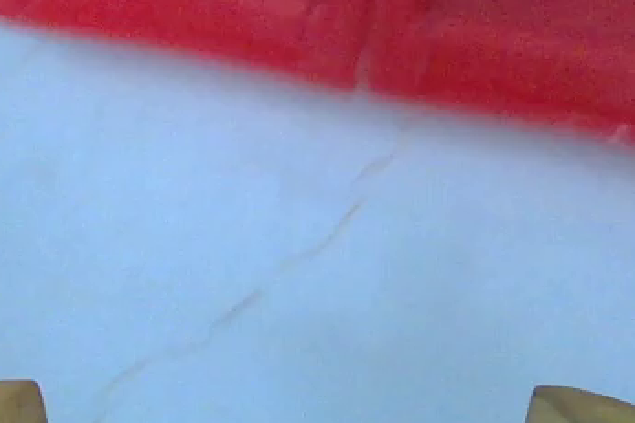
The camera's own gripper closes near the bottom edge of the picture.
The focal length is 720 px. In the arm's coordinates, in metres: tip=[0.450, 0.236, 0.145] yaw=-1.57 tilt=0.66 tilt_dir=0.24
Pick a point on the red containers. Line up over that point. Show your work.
Red containers: at (187, 15)
Where the gripper would land: (359, 344)
Offset right in the image ≈ -0.044 m
Offset up in the image ≈ 0.092 m
Image right, in the arm's axes = (cos(yaw), sin(yaw)) = (cos(-1.57), sin(-1.57)) = (0.001, -1.000)
Image up, in the arm's axes = (-sin(yaw), cos(yaw)) = (1.000, 0.001)
Move = offset right × image right + offset up × image up = -0.044 × (0.001, -1.000) + 0.092 × (1.000, 0.001) = (0.092, 0.044) m
Target = tip + move = (0.450, 0.236) + (0.092, 0.044) = (0.542, 0.280) m
Length of the move = √(0.092² + 0.044²) = 0.102 m
Lined up before the move (within 0.02 m)? 0.102 ≥ 0.02, so no
